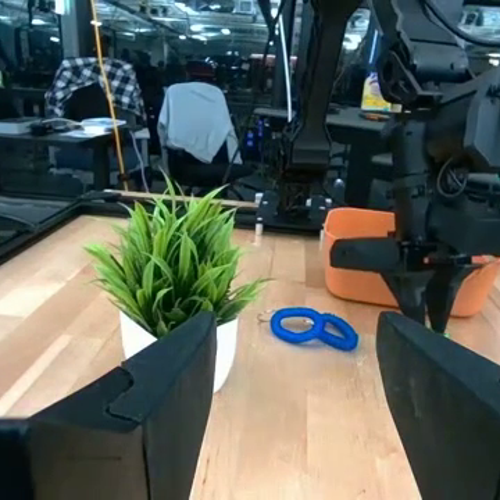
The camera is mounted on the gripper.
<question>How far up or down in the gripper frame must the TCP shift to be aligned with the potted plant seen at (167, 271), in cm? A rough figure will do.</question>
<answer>Down by 5 cm.</answer>
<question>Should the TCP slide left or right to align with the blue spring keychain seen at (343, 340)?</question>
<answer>Right.</answer>
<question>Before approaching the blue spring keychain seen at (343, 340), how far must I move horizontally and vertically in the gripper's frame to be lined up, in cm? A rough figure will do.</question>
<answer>Right by 7 cm / down by 18 cm.</answer>
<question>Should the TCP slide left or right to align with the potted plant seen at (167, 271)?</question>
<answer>Left.</answer>
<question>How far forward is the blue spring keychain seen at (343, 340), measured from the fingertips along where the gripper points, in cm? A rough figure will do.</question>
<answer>29 cm.</answer>
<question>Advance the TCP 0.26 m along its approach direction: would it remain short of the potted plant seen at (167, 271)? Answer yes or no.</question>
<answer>No.</answer>
